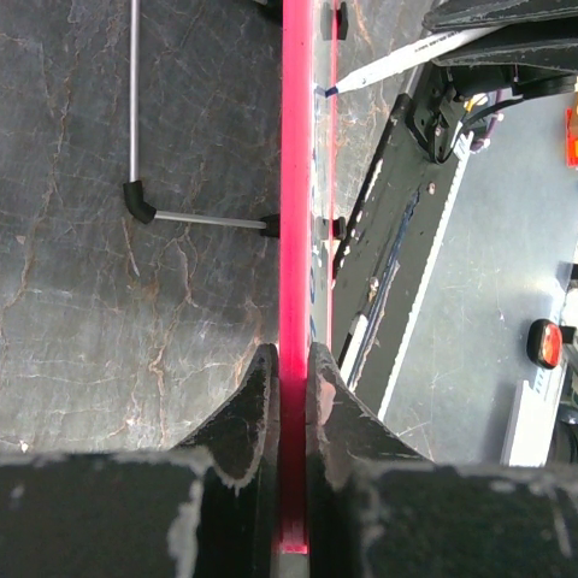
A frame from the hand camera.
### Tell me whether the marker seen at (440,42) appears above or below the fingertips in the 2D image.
Above

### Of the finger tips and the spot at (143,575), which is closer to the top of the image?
The finger tips

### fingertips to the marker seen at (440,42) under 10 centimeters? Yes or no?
No

